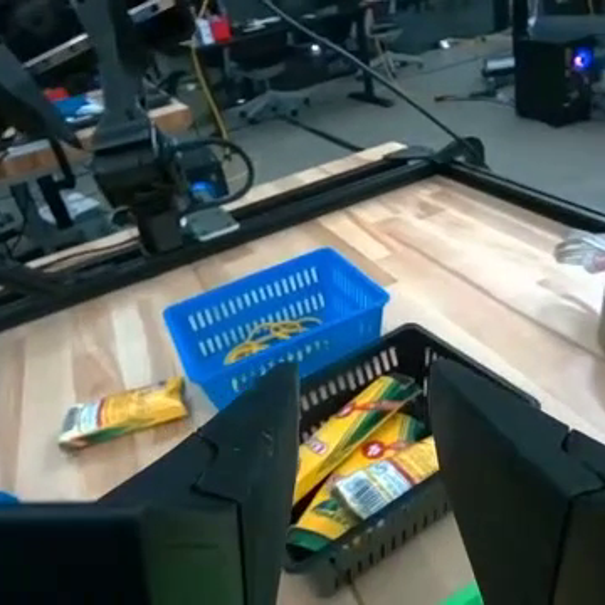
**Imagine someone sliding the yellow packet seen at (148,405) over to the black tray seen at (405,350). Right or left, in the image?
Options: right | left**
right

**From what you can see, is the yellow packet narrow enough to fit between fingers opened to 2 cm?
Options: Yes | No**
No

